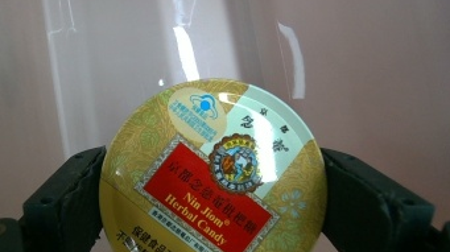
The red label at x=225, y=215, length end to end in cm? A rough figure will do.
3
From where this photo was taken, how far away is the round candy tin at x=213, y=189 in cm? A rough figure will do.
8
